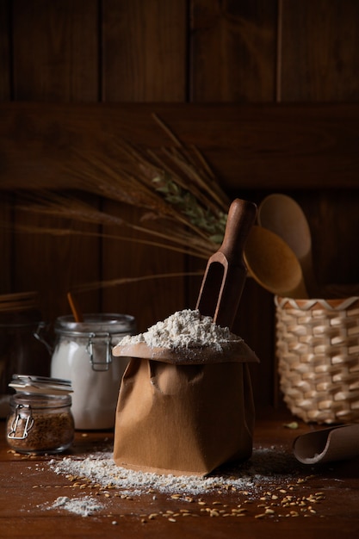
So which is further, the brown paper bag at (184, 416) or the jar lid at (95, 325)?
The jar lid.
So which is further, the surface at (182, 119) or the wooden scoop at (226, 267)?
The surface at (182, 119).
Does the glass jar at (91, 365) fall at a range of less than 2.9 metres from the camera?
Yes.
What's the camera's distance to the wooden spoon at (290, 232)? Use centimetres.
147.9 centimetres.
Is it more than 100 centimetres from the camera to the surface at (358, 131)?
Yes.
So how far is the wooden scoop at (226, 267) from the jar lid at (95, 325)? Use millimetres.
228 millimetres.
